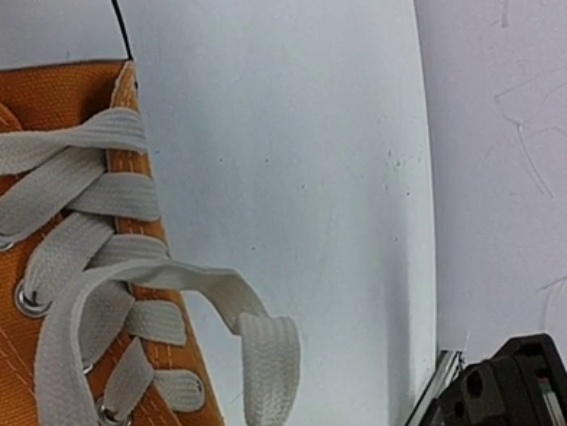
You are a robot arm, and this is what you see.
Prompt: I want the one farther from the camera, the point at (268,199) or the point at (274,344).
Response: the point at (268,199)

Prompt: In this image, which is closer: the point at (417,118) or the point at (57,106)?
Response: the point at (57,106)

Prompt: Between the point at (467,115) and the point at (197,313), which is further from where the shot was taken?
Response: the point at (467,115)

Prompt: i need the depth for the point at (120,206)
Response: 111 millimeters

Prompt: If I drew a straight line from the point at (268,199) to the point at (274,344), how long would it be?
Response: 173 millimeters

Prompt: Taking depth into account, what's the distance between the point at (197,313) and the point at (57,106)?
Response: 130 millimeters

